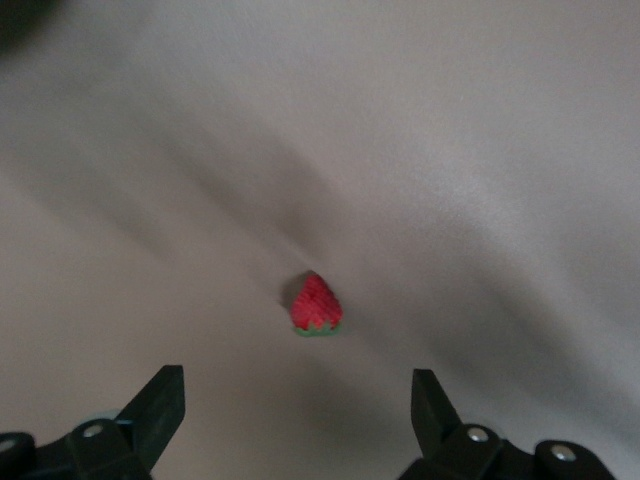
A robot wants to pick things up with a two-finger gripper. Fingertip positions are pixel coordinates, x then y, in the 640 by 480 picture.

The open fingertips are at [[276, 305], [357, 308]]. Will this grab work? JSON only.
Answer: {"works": true}

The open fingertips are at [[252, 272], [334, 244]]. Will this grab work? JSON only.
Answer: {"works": false, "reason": "misses"}

